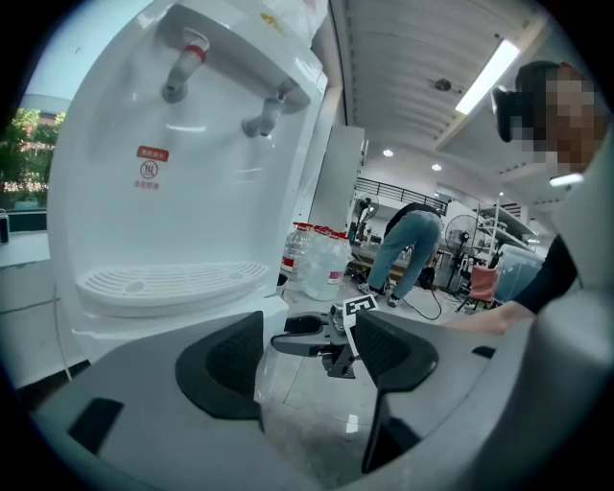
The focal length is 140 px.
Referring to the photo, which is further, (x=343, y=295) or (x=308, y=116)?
(x=343, y=295)

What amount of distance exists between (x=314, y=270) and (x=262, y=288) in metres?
0.817

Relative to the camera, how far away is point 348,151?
1532 mm

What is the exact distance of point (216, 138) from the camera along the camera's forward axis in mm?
136

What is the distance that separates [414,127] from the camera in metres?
1.974

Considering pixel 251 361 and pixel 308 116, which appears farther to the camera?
pixel 308 116

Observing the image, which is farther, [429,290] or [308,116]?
[429,290]

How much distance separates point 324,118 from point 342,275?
1.934m

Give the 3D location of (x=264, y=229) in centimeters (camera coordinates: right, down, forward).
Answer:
(-7.1, -2.3, 22.2)

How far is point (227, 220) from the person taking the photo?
18.3 cm

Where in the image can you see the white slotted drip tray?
(173, 283)

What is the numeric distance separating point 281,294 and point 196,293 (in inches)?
24.32

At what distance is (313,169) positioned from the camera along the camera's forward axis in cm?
161.3

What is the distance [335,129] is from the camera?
154.0cm

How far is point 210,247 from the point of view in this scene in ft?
0.564

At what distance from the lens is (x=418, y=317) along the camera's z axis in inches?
42.06

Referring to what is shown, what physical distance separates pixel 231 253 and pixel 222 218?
0.180 ft

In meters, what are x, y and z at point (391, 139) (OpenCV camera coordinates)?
(1.961, -2.507, 2.751)
